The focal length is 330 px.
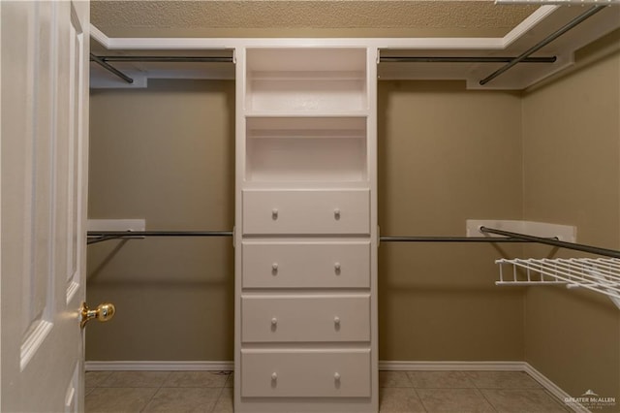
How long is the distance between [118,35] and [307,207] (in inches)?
52.9

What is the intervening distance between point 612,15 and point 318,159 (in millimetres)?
1396

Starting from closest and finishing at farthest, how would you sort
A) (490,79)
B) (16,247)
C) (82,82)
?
(16,247) → (82,82) → (490,79)

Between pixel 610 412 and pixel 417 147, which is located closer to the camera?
pixel 610 412

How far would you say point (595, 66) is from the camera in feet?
4.90

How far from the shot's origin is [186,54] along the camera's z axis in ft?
5.71

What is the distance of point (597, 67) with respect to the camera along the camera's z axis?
4.87 ft

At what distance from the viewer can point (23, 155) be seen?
15.3 inches

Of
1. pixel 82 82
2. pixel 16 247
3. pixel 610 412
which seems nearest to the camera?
pixel 16 247

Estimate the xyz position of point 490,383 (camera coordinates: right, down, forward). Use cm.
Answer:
(103, 101, 188)

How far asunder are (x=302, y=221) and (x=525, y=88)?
63.4 inches

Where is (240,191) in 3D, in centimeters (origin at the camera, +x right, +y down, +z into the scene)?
(-33, -7, 159)

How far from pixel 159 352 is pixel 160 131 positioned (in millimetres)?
1355

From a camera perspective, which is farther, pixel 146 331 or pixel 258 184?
pixel 146 331

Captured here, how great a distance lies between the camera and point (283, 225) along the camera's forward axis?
1.59 meters

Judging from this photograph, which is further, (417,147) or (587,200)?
(417,147)

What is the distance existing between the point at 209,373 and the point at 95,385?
24.5 inches

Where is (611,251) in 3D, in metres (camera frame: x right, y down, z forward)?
(0.98, 0.15, 1.08)

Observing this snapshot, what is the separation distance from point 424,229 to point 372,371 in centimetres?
89

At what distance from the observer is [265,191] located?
5.21 feet

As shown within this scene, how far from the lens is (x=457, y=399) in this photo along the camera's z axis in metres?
1.73

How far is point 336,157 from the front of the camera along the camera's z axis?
74.0 inches

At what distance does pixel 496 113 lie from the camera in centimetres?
203
